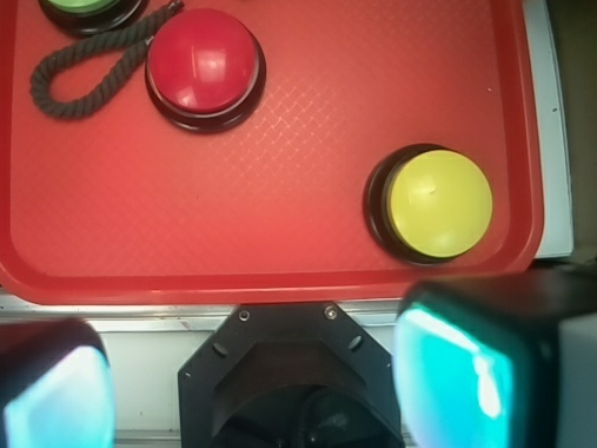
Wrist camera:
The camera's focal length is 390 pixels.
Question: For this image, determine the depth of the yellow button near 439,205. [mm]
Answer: 252 millimeters

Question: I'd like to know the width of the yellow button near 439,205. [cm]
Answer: 7.3 centimeters

